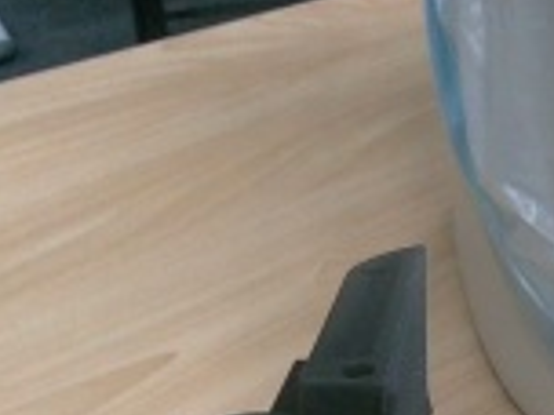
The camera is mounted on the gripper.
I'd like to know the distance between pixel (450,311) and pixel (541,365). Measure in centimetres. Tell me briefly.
Best guess: 7.1 cm.
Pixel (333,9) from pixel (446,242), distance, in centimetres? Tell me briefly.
Somewhere around 19.8 cm.
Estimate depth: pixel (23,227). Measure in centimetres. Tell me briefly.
36.2 cm or so.
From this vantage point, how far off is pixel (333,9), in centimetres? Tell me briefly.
About 48.7 cm from the camera.
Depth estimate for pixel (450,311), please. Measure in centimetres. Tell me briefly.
About 31.5 cm from the camera.
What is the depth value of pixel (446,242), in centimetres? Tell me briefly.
About 34.5 cm.
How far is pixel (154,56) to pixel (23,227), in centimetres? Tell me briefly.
About 13.3 cm apart.
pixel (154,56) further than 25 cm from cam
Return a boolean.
True
